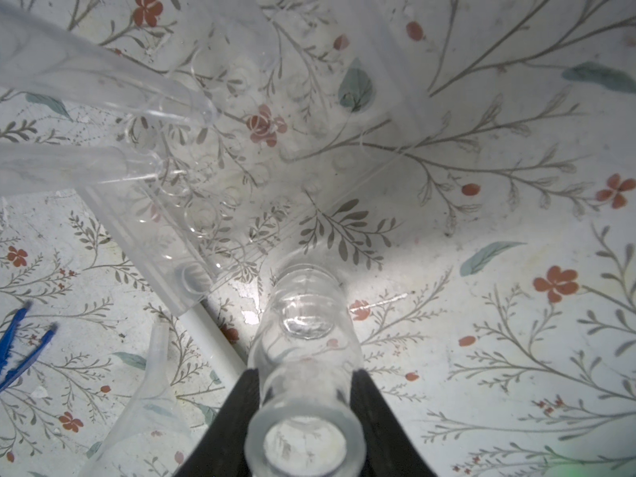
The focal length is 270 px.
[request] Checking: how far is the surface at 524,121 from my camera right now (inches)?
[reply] 5 inches
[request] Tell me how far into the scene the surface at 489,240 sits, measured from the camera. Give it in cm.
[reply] 14 centimeters
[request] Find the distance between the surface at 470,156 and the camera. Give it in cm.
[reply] 13 centimeters
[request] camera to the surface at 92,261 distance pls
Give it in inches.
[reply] 6 inches
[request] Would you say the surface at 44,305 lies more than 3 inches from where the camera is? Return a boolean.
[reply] true
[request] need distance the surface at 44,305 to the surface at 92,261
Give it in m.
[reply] 0.05 meters
